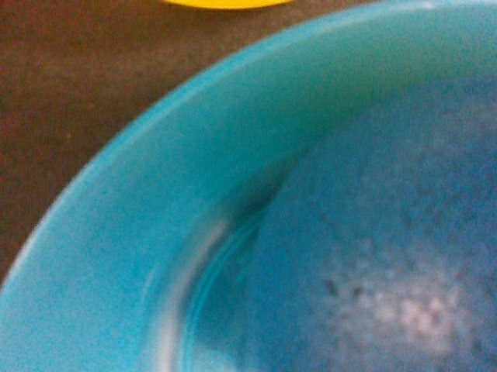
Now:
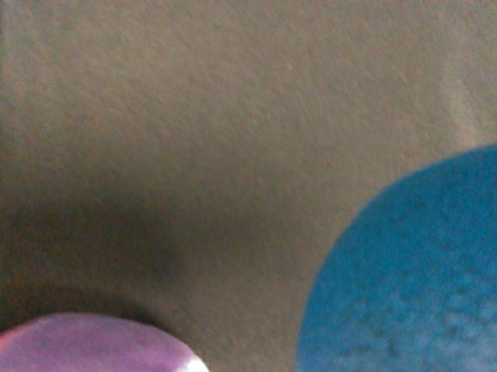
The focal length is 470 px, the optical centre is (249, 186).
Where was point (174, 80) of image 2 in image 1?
out of view
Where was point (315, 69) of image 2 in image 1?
out of view
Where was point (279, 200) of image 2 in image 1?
out of view
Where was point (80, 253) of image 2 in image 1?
out of view
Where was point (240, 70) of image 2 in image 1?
out of view
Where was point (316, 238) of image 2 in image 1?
out of view
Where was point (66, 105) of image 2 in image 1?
out of view
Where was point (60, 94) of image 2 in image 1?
out of view
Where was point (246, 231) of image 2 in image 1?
out of view
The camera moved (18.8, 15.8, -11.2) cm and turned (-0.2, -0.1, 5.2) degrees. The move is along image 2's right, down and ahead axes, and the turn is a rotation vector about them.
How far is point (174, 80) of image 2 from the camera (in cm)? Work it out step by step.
Same point in image 1: out of view, so can't triangulate
Depth ~ 21.0 cm
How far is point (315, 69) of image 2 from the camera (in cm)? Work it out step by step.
Same point in image 1: out of view, so can't triangulate
Depth ~ 20.8 cm
